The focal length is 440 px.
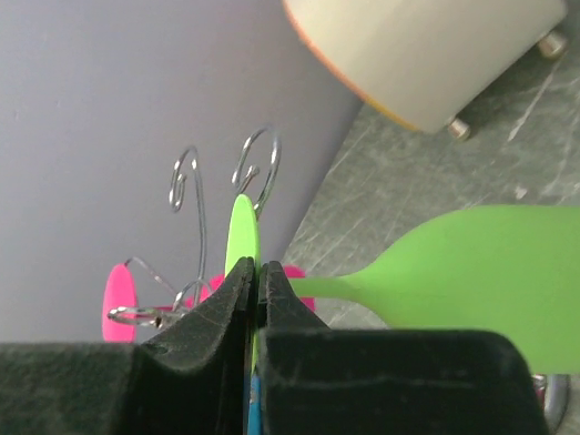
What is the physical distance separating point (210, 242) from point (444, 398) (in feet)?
2.380

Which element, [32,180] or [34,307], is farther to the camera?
[34,307]

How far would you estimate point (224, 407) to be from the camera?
0.060 metres

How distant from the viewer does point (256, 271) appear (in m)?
0.148

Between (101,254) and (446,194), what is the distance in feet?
1.670

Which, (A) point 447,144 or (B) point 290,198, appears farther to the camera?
(B) point 290,198

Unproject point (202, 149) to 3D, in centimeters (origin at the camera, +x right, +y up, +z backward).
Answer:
(-13.5, 10.5, -66.8)

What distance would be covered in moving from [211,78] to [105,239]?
0.292 metres

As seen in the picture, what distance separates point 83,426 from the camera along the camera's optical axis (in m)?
0.030

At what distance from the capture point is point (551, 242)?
0.185m

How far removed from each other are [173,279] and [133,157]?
22.5cm

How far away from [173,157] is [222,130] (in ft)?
0.278

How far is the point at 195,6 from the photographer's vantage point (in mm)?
582

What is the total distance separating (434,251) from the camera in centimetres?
18.4

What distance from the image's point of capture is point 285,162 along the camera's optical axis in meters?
0.738

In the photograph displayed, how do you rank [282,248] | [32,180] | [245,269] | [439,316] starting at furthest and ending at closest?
[282,248]
[32,180]
[439,316]
[245,269]

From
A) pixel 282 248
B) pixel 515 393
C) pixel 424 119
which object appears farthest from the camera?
pixel 282 248

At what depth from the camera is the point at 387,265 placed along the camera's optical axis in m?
0.189

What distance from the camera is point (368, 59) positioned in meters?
0.398

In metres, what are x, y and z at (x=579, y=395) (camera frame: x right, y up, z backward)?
(0.240, -0.148, -0.366)

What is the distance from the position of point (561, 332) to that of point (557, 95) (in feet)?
1.215

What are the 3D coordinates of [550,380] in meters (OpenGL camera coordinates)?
(0.221, -0.138, -0.373)

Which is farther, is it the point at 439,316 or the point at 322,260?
the point at 322,260
